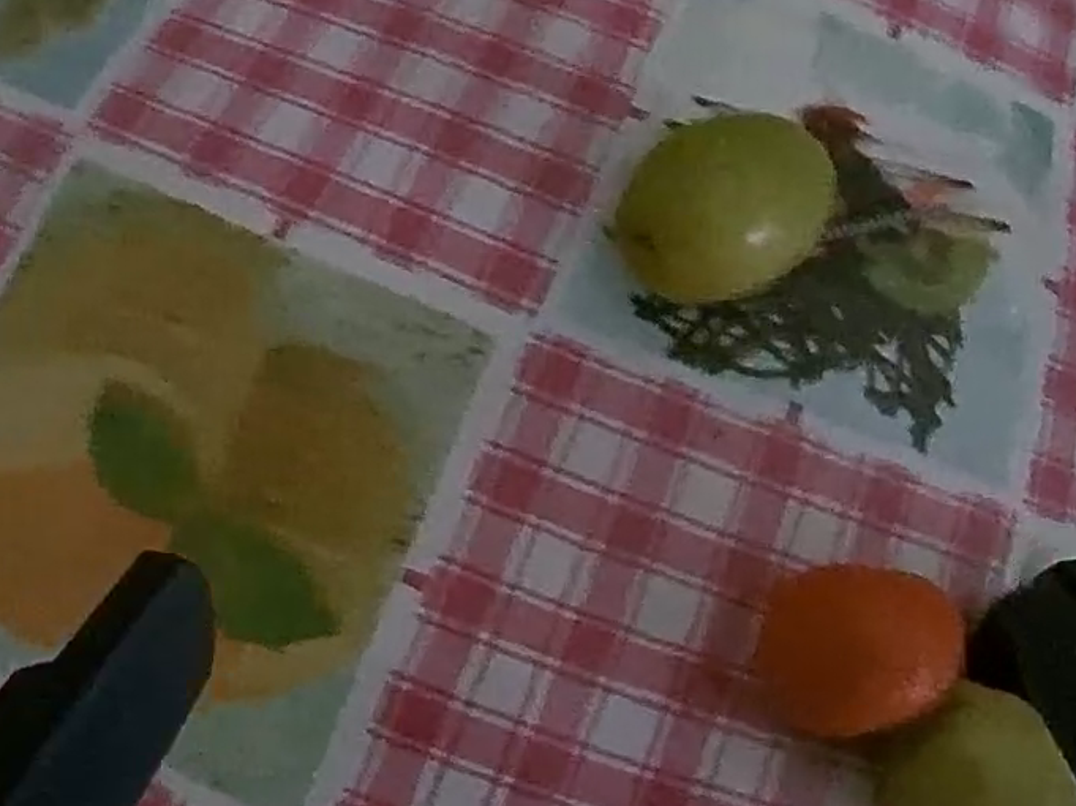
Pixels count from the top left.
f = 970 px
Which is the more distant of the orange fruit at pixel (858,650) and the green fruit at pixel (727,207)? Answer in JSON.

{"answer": "green fruit"}

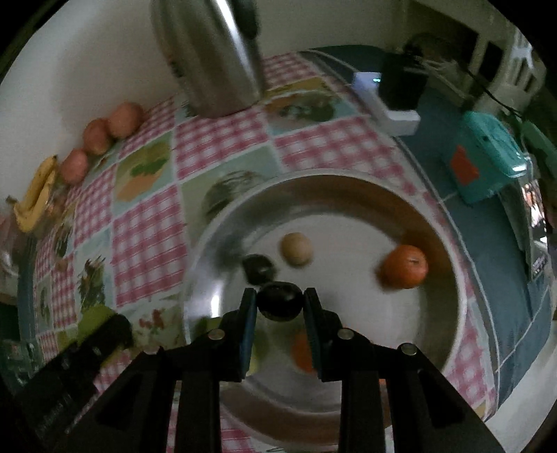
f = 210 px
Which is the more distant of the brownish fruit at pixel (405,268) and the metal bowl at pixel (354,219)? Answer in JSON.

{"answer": "metal bowl"}

